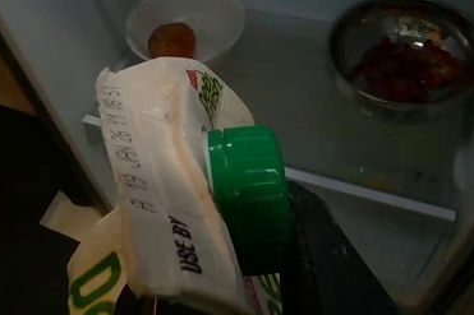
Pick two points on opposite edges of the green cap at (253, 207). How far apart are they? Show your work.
True size: about 2.6 cm
Edges: (241, 126), (263, 273)
Size in pixels = sqrt((263 - 241)^2 + (273 - 126)^2) = 149 px
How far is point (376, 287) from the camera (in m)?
0.074
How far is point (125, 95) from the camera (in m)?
0.093
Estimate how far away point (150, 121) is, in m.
0.087
